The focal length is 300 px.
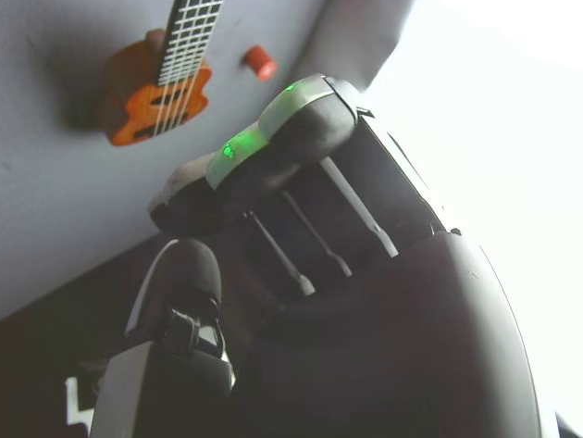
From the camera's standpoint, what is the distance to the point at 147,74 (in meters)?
0.24

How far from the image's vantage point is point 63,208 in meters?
0.40

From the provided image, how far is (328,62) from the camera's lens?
0.48 meters

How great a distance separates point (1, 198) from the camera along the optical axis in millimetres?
320

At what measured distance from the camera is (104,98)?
30.7 centimetres

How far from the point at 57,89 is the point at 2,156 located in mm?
85

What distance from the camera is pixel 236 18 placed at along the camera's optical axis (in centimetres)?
34.4

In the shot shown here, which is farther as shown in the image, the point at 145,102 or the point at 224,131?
the point at 224,131

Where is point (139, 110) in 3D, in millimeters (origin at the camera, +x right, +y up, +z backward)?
(-129, 92, -265)

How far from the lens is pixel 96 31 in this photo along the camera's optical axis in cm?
25.5

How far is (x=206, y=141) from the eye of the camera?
50.8cm

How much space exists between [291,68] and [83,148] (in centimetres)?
33.0

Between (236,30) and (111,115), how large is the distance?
0.17 metres

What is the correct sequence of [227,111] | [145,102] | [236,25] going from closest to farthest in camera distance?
1. [145,102]
2. [236,25]
3. [227,111]

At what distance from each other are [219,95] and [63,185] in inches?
8.91

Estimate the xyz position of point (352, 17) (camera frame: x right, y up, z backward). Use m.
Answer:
(0.084, 0.277, -0.415)

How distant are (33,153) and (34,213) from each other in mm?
104

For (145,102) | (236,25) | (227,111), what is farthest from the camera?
(227,111)

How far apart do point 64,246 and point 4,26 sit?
34.6cm

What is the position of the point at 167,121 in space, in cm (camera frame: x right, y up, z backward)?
(-12.7, 9.9, -31.7)

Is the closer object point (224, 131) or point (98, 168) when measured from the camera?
point (98, 168)

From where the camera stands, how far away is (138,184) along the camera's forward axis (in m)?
0.47
